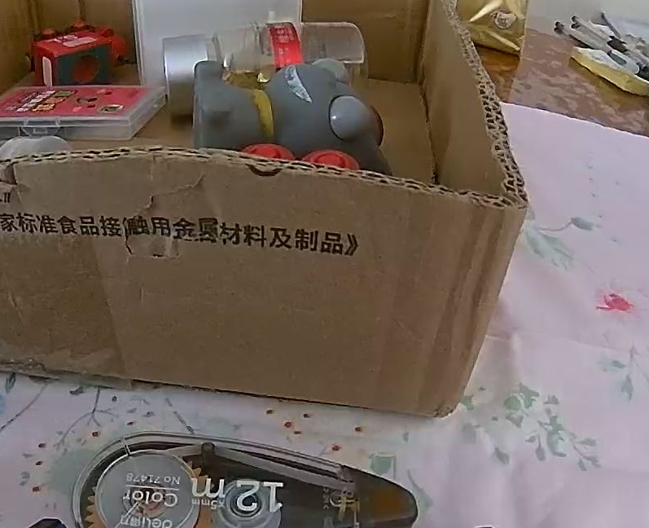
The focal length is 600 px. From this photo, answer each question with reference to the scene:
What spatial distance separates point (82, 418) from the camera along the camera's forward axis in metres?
0.16

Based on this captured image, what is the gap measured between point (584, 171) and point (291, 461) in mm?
248

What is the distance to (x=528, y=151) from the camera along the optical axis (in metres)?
0.32

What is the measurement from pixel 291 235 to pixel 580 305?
0.14 meters

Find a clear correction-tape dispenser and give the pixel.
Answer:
[243, 503]

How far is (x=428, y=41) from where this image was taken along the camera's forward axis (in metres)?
0.32

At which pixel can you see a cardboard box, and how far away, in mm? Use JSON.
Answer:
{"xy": [145, 288], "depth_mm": 144}

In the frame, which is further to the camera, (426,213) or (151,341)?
(151,341)

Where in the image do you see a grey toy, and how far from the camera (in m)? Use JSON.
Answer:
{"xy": [291, 107], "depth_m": 0.208}

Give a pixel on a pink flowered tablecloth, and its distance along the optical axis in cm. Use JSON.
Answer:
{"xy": [639, 401], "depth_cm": 18.9}

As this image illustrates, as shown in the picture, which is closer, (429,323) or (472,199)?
(472,199)

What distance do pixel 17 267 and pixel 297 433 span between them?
9.0 centimetres

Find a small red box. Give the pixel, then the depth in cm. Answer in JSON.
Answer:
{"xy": [76, 56], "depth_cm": 29.4}

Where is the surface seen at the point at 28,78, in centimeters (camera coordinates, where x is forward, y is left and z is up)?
(32.9, 17.5, 12.2)

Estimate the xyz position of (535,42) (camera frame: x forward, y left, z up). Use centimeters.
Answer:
(51.5, -19.5, 21.2)

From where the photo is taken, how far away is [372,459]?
162 mm

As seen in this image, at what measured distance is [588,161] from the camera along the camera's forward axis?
32.4 cm

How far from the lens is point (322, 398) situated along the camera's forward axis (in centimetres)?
16.6

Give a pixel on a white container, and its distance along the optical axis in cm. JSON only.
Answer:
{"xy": [218, 16], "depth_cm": 28.1}

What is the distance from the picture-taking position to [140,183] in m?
0.13

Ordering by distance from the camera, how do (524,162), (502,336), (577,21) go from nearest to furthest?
(502,336) → (524,162) → (577,21)

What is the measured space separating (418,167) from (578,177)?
108 mm

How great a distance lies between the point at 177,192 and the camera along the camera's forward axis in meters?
0.13
